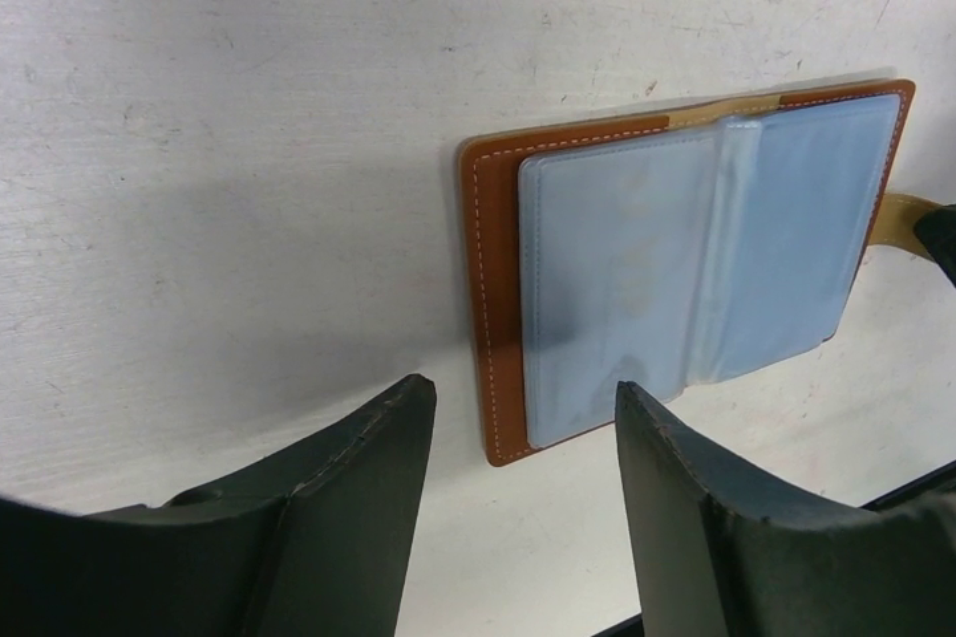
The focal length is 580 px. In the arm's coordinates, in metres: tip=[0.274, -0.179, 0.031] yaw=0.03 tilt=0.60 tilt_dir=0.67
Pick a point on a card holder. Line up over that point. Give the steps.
Card holder: pixel (695, 226)
Going straight down, the gripper lands at: (490, 352)
Gap right in the picture ≈ 0.067 m
Gap up in the picture ≈ 0.028 m
Picture right, in the arm's axes = (cos(yaw), sin(yaw)) = (cos(0.03), sin(0.03)) = (1.000, 0.030)
Picture up, in the arm's axes = (-sin(yaw), cos(yaw)) = (-0.030, 1.000)
Move = gap right × picture right + gap up × picture up = 0.067 × (1.000, 0.030) + 0.028 × (-0.030, 1.000) = (0.066, 0.030) m
New position = tip + move = (0.274, -0.179) + (0.066, 0.030) = (0.340, -0.149) m
Length of the move = √(0.066² + 0.030²) = 0.072 m
Lined up already (within 0.02 m)? 0.072 ≥ 0.02, so no
